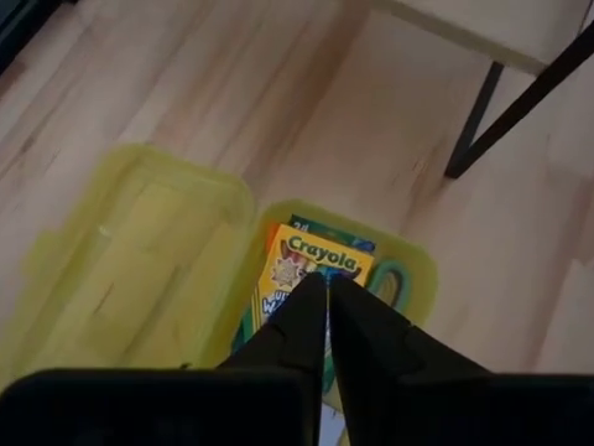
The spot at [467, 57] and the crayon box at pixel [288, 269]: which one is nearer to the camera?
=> the crayon box at pixel [288, 269]
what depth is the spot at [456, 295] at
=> 32 cm
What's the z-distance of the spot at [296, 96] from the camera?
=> 37 cm
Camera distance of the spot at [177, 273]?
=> 31 cm
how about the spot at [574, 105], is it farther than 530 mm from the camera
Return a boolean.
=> false
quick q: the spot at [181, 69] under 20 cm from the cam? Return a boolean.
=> false
